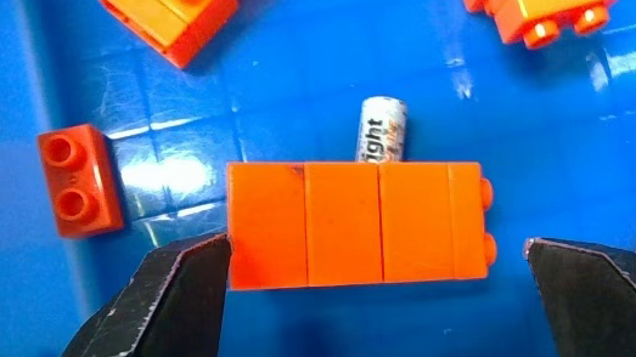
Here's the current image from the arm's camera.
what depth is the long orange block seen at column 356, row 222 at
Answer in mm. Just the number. 115
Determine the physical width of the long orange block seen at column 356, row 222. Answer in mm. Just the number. 17
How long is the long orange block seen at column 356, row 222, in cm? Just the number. 3.0
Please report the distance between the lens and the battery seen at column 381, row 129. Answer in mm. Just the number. 131
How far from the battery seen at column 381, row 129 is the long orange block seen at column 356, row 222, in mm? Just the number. 32
